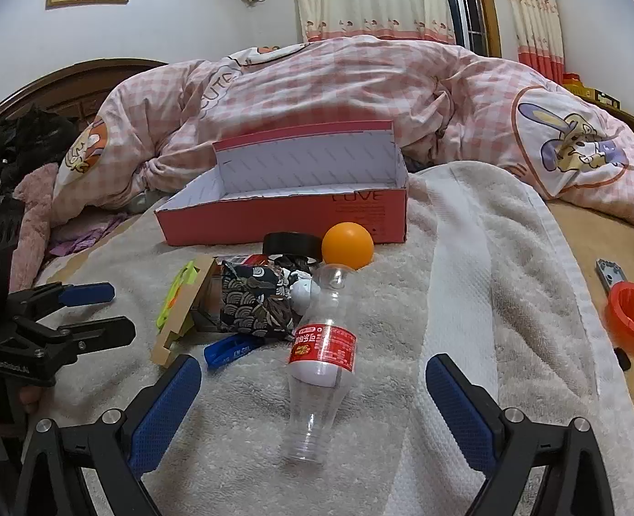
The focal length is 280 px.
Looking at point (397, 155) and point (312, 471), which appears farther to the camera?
point (397, 155)

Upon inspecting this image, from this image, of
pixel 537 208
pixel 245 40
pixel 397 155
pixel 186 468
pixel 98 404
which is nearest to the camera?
pixel 186 468

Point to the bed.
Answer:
(565, 225)

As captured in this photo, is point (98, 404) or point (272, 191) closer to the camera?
point (98, 404)

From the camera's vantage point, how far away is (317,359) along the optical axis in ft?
0.363

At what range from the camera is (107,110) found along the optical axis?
414 millimetres

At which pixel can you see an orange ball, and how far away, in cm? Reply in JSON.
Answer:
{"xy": [346, 245], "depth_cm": 20.2}

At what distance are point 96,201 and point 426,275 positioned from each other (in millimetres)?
639

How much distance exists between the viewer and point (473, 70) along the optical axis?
375 millimetres

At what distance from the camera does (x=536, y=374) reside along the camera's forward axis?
4.32 inches

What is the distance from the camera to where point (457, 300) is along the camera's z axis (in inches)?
6.68

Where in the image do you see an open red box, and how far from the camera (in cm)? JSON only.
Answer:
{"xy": [296, 215], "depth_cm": 25.7}

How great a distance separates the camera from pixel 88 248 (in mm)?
422

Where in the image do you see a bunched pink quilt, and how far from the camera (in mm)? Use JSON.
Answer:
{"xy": [359, 93], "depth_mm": 354}

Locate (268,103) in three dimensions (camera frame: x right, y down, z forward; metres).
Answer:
(-0.073, -0.238, 0.381)

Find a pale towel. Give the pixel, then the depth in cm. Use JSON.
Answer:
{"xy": [459, 289], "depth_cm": 17.6}

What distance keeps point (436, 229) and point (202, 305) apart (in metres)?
0.223

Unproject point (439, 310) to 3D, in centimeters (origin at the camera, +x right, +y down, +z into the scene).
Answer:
(7.7, 3.2, 16.3)

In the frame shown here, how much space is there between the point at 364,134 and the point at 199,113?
0.305m

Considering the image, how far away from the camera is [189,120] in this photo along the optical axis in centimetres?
48.8

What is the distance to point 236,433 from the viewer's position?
110 mm

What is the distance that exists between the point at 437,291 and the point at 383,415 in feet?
0.313

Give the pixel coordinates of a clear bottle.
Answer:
(321,358)
